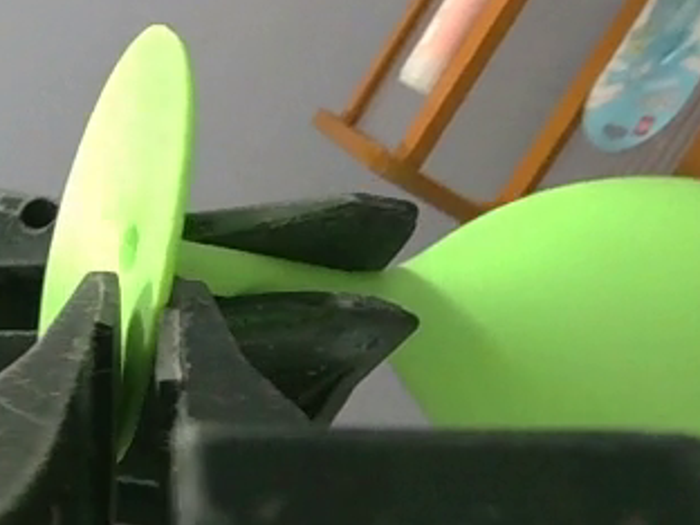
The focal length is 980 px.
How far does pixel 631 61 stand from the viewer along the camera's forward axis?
574 mm

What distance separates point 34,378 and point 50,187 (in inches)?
20.55

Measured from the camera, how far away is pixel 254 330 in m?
0.17

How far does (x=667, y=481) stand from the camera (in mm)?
36

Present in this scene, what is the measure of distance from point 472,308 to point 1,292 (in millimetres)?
97

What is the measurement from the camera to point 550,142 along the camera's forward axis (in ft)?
1.98

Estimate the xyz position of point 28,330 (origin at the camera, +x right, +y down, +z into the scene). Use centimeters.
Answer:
(-6.6, 1.4, 19.4)

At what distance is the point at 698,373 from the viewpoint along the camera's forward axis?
17.5 centimetres

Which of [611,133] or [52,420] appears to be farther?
[611,133]

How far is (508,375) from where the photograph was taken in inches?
6.72

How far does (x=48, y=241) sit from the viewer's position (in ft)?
0.65

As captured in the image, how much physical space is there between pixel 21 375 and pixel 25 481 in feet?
0.10

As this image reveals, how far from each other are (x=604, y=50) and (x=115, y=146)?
490mm

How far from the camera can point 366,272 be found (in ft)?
0.56

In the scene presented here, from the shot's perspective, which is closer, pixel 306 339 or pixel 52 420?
pixel 52 420

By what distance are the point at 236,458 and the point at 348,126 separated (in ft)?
1.52

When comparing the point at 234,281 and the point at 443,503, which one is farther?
the point at 234,281

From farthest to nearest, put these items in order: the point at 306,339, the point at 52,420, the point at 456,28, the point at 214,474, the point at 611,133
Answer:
the point at 611,133 → the point at 456,28 → the point at 306,339 → the point at 52,420 → the point at 214,474

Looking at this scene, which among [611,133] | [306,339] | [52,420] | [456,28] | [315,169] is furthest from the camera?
[315,169]

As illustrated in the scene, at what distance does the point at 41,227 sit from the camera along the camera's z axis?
0.658 feet

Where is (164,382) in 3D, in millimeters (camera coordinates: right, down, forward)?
(-19, 12, 99)

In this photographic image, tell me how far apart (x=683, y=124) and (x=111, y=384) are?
477 millimetres

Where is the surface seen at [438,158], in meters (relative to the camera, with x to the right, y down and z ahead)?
(0.056, -0.070, 0.658)
